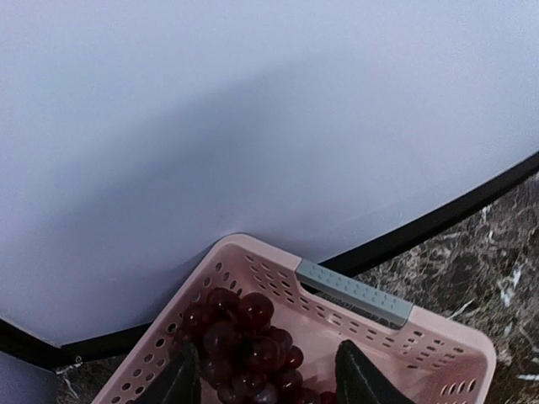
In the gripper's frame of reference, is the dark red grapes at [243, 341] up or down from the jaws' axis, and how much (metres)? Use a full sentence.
For the arm to point straight at the dark red grapes at [243, 341], its up/down shift in the gripper's own frame is 0.067 m down.
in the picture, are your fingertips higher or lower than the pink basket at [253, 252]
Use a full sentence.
In the picture, the fingertips appear lower than the pink basket at [253, 252].
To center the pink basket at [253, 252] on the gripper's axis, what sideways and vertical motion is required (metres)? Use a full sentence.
The alignment correction needed for the pink basket at [253, 252] in the gripper's own frame is 0.010 m left and 0.029 m down.
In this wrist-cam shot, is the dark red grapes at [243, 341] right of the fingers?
No
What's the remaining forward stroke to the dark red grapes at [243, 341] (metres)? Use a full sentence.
The forward offset of the dark red grapes at [243, 341] from the gripper's fingertips along the gripper's axis is 0.061 m.
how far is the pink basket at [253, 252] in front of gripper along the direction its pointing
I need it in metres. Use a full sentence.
In the pointing direction, the distance still to close between the jaws and the pink basket at [253, 252] is 0.111 m.
